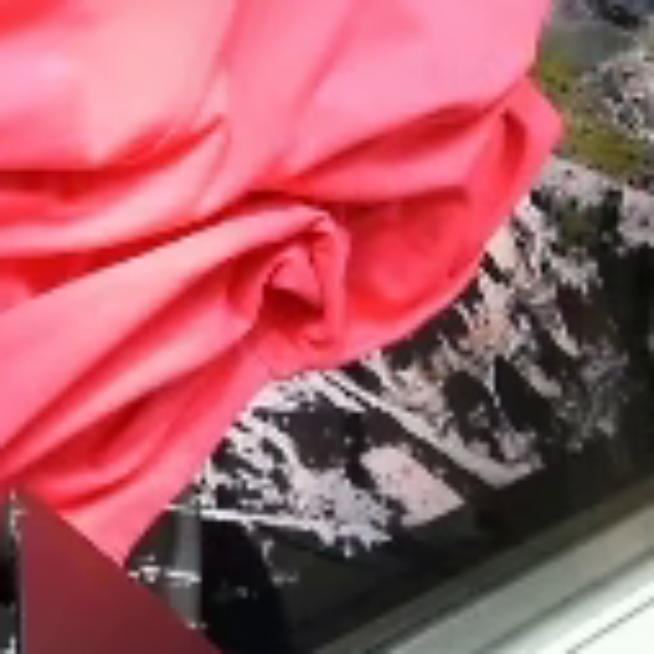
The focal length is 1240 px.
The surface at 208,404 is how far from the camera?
51cm

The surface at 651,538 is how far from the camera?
72cm

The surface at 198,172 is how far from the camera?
48cm

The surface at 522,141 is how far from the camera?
61cm

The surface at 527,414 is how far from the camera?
64cm

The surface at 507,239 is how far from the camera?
62cm

